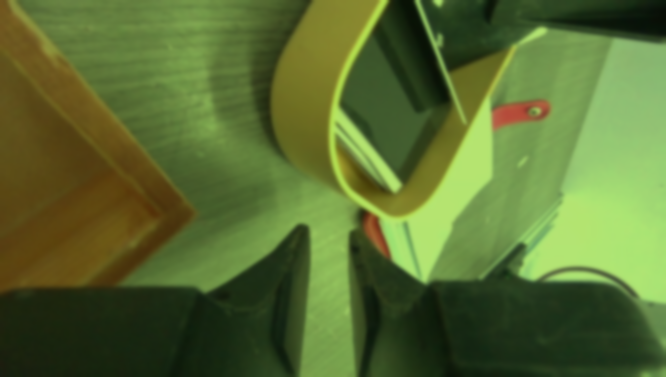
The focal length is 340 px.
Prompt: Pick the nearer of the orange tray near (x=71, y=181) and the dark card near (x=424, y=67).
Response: The orange tray.

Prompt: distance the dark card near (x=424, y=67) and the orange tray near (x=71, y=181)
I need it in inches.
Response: 5.9 inches.

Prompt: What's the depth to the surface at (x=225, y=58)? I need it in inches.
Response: 4.8 inches.

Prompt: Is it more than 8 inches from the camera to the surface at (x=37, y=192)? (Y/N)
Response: N.

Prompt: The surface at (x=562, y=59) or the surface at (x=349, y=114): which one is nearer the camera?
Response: The surface at (x=349, y=114).

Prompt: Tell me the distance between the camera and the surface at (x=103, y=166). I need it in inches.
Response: 4.1 inches.

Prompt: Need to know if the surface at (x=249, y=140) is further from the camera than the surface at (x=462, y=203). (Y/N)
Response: N.

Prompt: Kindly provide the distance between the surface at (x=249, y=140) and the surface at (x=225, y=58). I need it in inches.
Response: 1.3 inches.

